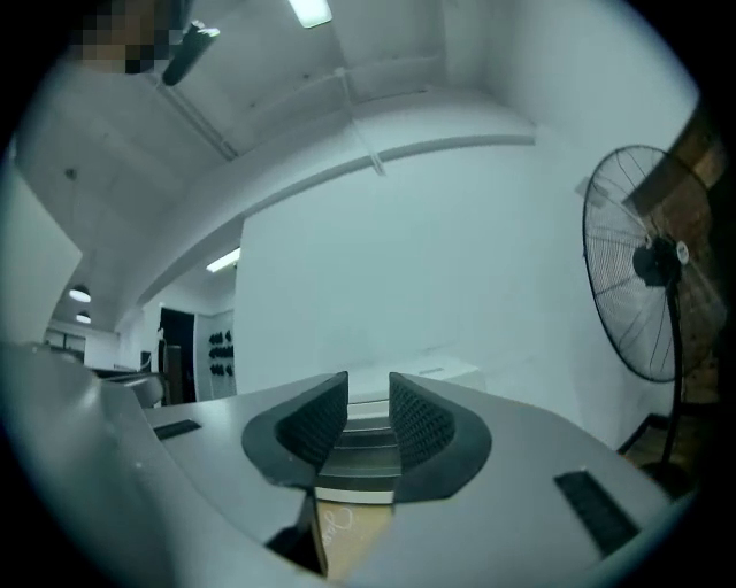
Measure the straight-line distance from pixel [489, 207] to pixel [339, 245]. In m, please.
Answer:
roughly 0.760 metres
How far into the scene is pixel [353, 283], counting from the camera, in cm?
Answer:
Its depth is about 74.4 centimetres.
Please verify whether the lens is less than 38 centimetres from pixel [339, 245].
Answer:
No.
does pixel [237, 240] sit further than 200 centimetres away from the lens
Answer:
No.
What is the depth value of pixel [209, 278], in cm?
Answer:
About 336.6 centimetres from the camera.
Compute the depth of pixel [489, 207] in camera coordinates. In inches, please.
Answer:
27.4 inches from the camera.
